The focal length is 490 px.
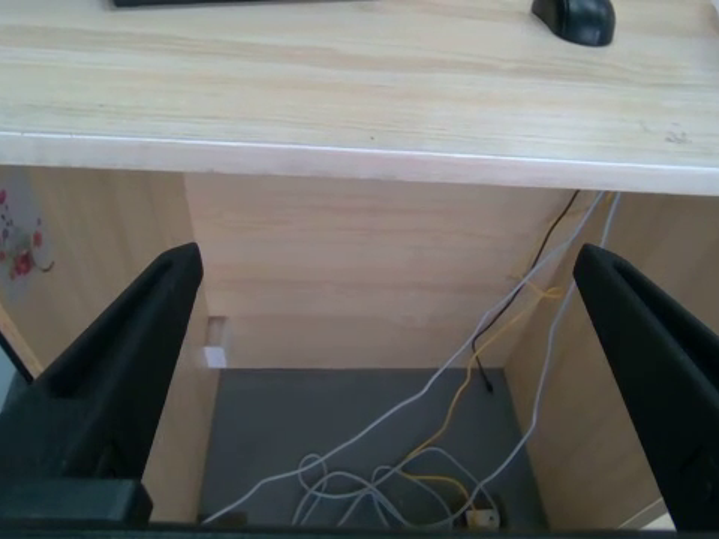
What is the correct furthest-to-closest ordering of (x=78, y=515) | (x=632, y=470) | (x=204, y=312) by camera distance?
(x=204, y=312), (x=632, y=470), (x=78, y=515)

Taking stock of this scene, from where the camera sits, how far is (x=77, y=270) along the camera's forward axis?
0.46m

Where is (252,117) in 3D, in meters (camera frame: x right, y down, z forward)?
(-0.052, -0.074, 0.243)

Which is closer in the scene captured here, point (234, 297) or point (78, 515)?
point (78, 515)

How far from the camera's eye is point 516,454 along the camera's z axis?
118.2 cm

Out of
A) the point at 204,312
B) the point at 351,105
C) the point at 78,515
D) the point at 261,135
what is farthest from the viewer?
the point at 204,312

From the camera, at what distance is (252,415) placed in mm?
1193

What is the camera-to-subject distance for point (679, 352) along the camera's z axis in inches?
3.74

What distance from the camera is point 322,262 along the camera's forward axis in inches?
40.28

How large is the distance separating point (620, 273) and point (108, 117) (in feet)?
0.73

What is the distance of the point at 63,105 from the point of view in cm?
23.7

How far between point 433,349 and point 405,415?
178 mm

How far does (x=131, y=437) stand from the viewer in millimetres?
90

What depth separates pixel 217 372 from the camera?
1230 mm

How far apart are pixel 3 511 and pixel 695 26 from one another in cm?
60.8

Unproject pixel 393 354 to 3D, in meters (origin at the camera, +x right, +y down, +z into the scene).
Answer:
(0.084, 0.215, 1.262)

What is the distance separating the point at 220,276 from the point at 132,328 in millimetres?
956

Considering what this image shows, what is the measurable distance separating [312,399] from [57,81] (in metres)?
1.06

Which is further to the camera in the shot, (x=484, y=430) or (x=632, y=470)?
(x=484, y=430)

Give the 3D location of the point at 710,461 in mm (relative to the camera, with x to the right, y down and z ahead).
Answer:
(59, 33, 84)

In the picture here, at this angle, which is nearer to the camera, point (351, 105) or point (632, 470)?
point (351, 105)

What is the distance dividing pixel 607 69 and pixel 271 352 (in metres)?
1.01

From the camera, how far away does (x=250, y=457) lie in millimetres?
1129
